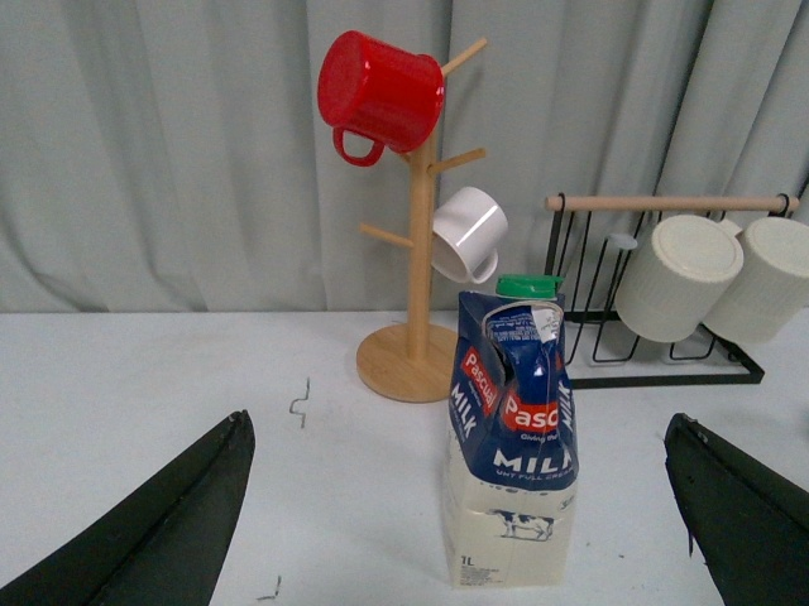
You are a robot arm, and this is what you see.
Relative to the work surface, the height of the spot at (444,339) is 1.5 cm.
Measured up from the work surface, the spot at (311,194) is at 15.8 cm.
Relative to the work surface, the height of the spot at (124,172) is 18.2 cm.
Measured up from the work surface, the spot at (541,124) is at 23.1 cm.
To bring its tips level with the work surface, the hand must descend 25.5 cm.
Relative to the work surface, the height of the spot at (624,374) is 0.0 cm.
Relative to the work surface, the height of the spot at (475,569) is 2.6 cm.
